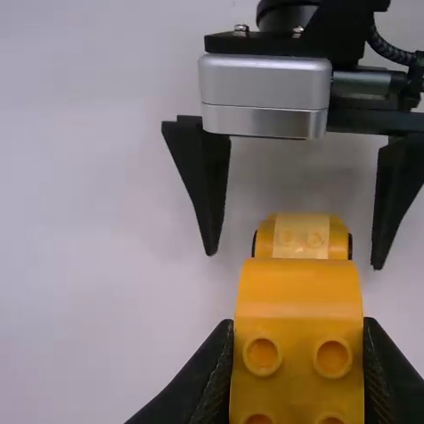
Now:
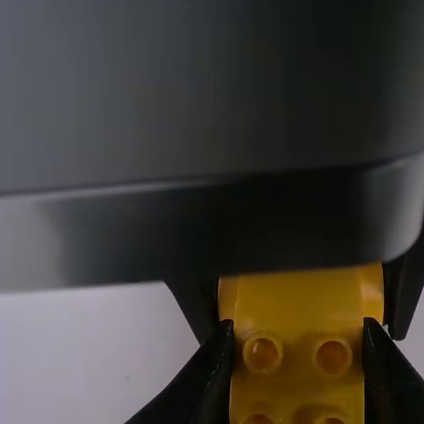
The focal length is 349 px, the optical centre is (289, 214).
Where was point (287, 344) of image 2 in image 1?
moved
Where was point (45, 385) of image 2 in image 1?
[171, 348]
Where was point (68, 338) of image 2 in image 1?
[182, 319]
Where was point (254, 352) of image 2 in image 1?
moved
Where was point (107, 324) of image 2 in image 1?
[207, 309]
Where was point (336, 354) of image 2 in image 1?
moved
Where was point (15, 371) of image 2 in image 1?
[151, 341]
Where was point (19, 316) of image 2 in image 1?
[150, 307]
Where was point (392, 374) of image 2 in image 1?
on the gripper
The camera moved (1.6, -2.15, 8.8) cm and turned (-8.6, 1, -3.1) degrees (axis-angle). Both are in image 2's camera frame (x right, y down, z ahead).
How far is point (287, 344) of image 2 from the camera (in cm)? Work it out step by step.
Match in image 1: it moved, so can't triangulate
Estimated depth ≈ 8.3 cm
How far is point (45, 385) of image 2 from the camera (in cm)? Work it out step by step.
Match in image 1: (171, 348)
Lens distortion: small
Corrected for the turn = (171, 348) rotated by (8.6, -1, 3.1) degrees = (164, 285)
Shift in x = 164 - 45 = 119 px
Pixels from centre = 164 - 289 = -125 px
Depth = (focal length · move right - pixels from centre · move ahead) / shift = (349 · 1.6 - (-125) · 8.8) / 119 = (558.4 - (-1100)) / 119 = 1658.4 / 119 = 13.9 cm
